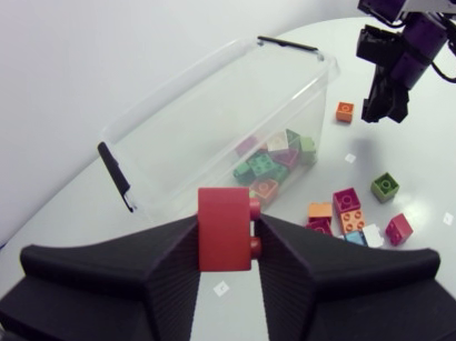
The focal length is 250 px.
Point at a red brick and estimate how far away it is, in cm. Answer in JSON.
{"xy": [224, 227], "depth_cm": 9.4}
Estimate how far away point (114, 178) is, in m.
0.231
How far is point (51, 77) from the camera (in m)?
0.439
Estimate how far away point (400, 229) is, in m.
0.251
